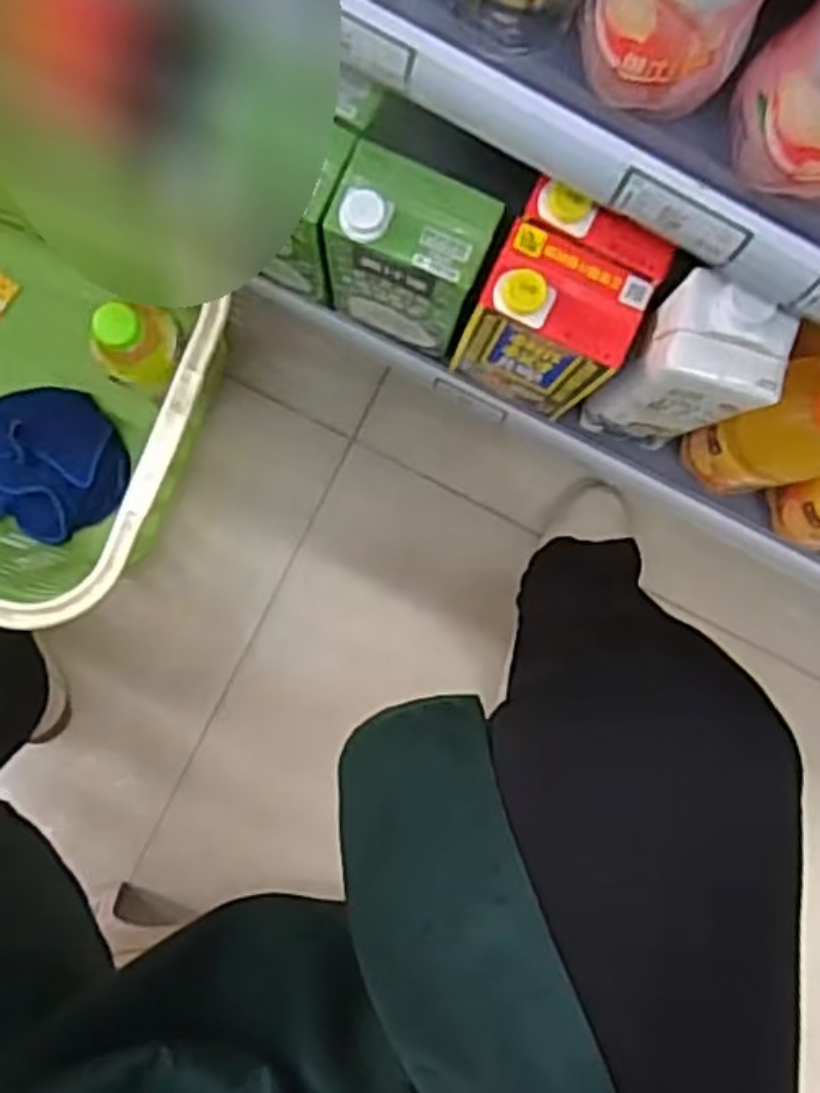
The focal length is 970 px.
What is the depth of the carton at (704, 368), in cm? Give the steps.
Edges: (757, 296), (646, 443)
Actual size ~ 12.2 cm
Size in pixels = sqrt((757 - 646)**2 + (443 - 296)**2) = 184 px
Depth = focal length * actual size / size in pixels = 970 * 12.2 / 184 = 64.3 cm
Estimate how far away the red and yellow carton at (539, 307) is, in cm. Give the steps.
Edges: (589, 249), (512, 403)
Actual size ~ 11.5 cm
Size in pixels = sqrt((589 - 512)**2 + (403 - 249)**2) = 172 px
Depth = focal length * actual size / size in pixels = 970 * 11.5 / 172 = 64.9 cm
